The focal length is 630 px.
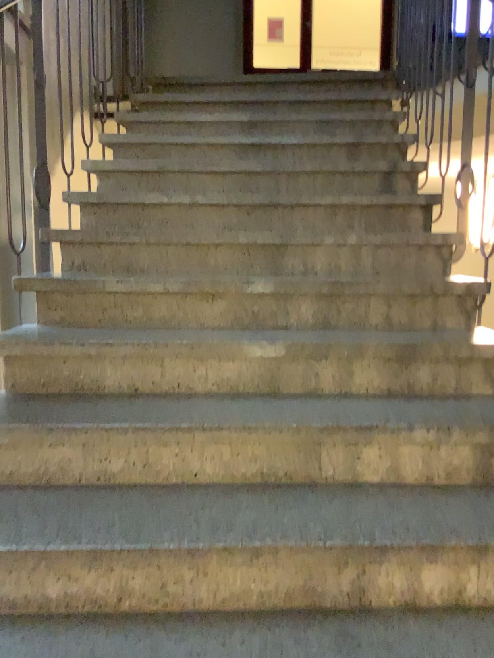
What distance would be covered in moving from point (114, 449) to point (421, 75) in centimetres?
254

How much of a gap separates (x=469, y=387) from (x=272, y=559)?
867 mm

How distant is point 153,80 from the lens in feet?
13.7

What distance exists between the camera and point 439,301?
7.06 ft

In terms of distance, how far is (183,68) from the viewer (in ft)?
15.3

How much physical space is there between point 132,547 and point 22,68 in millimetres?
1950

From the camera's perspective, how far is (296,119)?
3.57 m

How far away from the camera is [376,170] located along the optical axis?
2.97m

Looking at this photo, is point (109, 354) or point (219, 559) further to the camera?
point (109, 354)

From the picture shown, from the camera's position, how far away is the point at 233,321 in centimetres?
211

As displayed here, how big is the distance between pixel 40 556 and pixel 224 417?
587mm

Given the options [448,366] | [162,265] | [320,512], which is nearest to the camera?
[320,512]

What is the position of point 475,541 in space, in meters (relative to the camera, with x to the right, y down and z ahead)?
(0.49, 0.46, 1.34)

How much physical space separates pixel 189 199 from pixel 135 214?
0.29m

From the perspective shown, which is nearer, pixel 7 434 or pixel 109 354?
pixel 7 434

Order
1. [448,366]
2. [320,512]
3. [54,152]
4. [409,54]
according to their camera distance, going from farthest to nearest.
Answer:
1. [409,54]
2. [54,152]
3. [448,366]
4. [320,512]

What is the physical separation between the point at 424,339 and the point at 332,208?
0.86m

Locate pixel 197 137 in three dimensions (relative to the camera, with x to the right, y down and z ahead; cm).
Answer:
(-26, -102, 337)

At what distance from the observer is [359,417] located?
67.7 inches

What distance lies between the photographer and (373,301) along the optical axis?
2159 millimetres

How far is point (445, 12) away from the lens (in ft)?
9.07

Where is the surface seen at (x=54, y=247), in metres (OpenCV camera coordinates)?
(-0.75, -0.32, 2.49)

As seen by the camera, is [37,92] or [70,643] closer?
[70,643]
